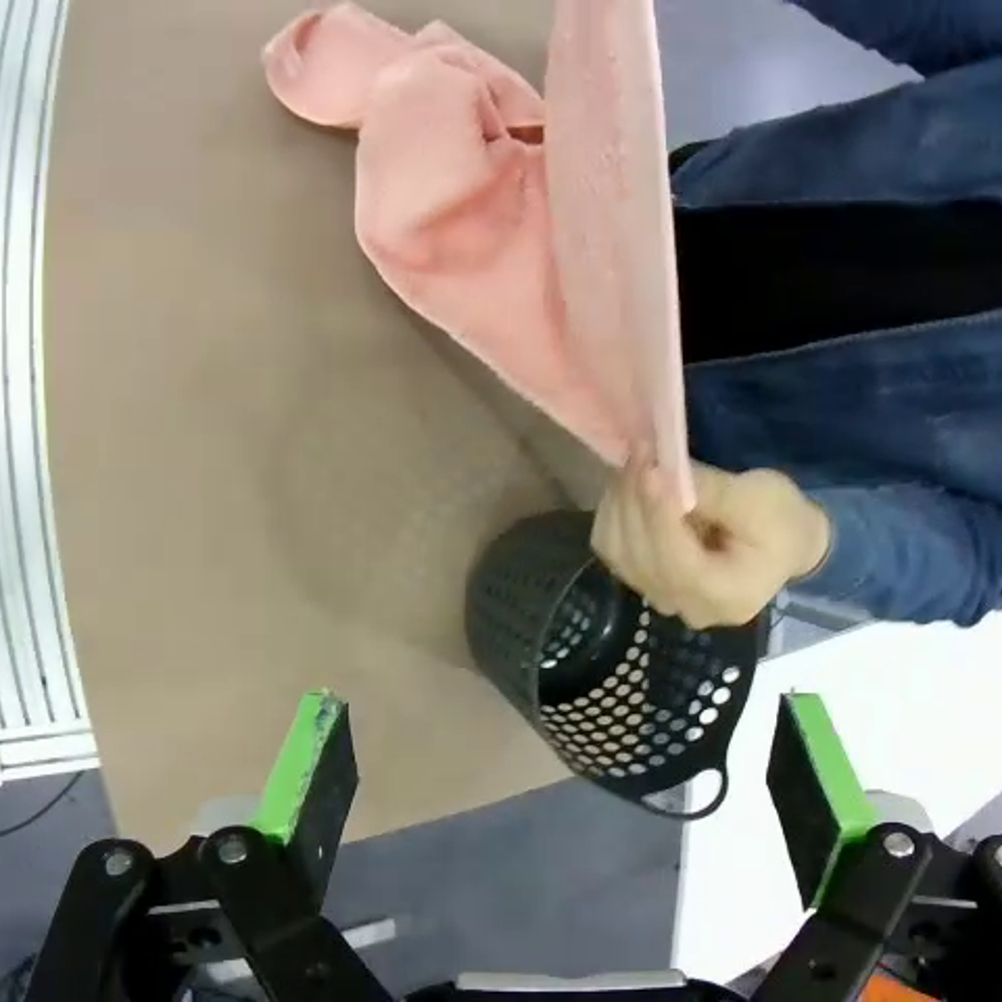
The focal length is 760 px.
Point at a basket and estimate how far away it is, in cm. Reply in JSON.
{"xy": [585, 658], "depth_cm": 80.5}
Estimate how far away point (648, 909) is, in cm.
220.8
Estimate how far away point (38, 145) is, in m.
0.580
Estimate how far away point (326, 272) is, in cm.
62.5
